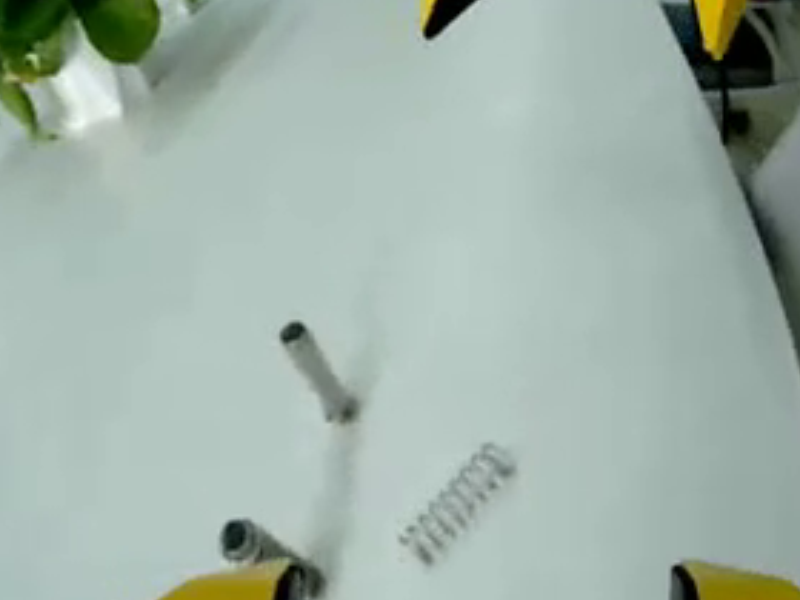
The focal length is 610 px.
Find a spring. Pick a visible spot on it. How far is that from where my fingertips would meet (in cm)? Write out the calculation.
Where the fingertips would meet: at (492, 594), depth ≈ 11.6 cm
Spring: at (490, 470), depth ≈ 23.7 cm
Ahead = object depth − fingertip depth = 23.7 − 11.6 = 12.1 cm
Right of the fingertips ≈ 0.2 cm
Down from the fingertips ≈ 0.5 cm
Straight-line distance = √(ahead² + right² + down²) = √(12.1² + 0.2² + 0.5²) = 12.1 cm
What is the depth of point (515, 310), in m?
0.288
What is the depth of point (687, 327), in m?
0.265
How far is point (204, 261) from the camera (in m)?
0.351
